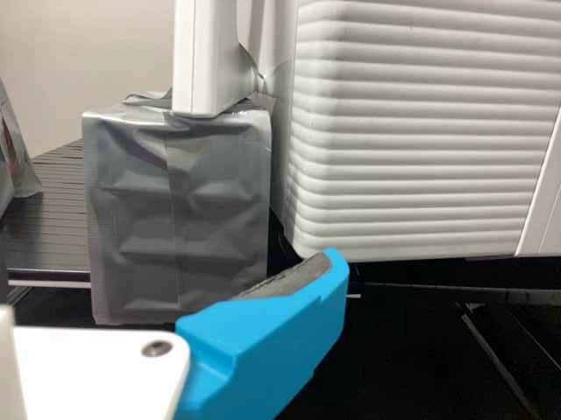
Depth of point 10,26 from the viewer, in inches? 35.0 in
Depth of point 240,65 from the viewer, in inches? 9.2 in
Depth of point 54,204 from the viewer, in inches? 14.1 in
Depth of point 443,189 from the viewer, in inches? 7.9 in
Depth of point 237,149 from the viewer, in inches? 7.5 in
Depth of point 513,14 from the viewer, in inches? 6.9 in
